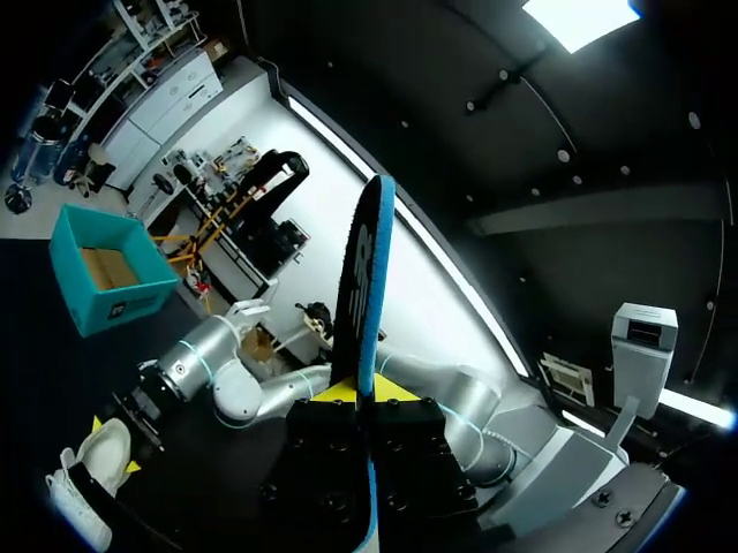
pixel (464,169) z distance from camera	2.6 metres.
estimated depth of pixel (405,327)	3.4 metres.
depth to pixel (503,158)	2.0 metres.
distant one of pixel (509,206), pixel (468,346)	Pixel (468,346).
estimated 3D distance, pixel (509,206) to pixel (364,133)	2.0 metres.
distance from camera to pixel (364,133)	2.7 metres.
